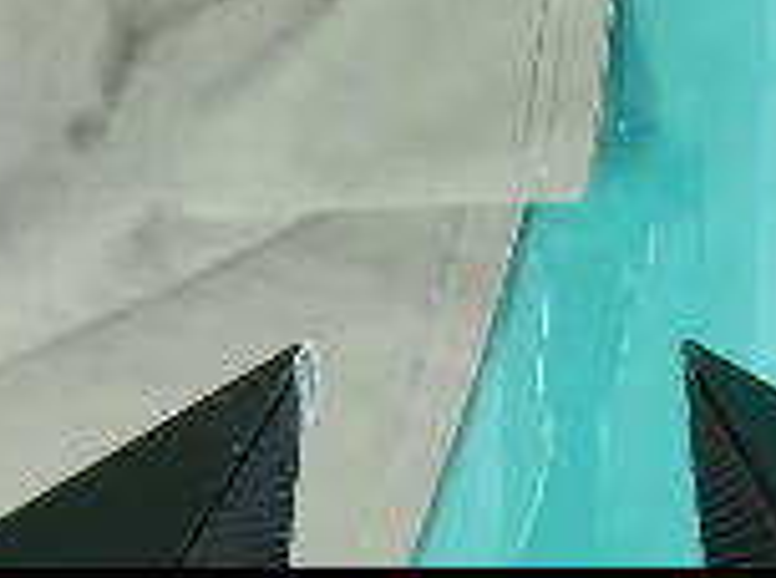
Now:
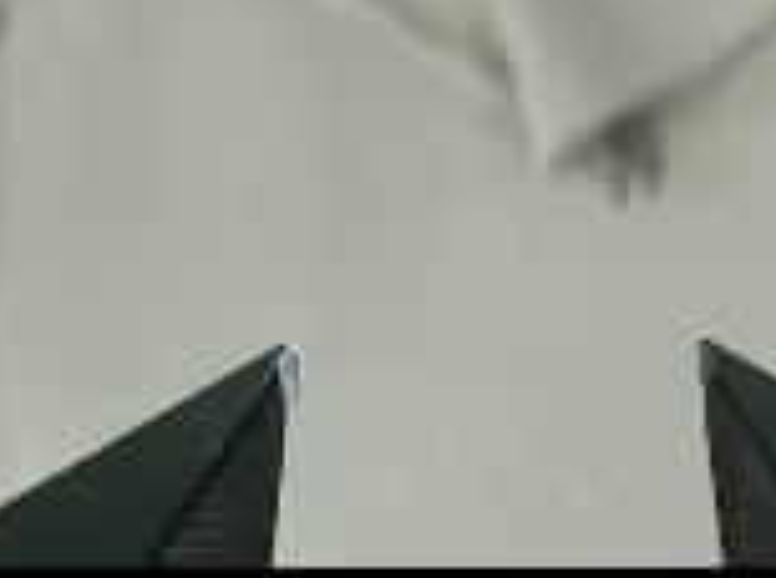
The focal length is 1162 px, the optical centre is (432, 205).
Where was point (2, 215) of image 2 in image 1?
out of view
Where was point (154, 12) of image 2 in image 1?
out of view
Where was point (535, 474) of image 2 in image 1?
hidden
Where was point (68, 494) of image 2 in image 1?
on the gripper
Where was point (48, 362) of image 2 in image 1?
out of view
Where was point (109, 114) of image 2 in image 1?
out of view
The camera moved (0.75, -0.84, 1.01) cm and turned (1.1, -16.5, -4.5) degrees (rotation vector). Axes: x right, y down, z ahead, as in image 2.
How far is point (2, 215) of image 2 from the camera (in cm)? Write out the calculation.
Same point in image 1: out of view, so can't triangulate
Estimated depth ≈ 47.7 cm
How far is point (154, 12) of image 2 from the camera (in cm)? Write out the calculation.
Same point in image 1: out of view, so can't triangulate
Estimated depth ≈ 44.4 cm
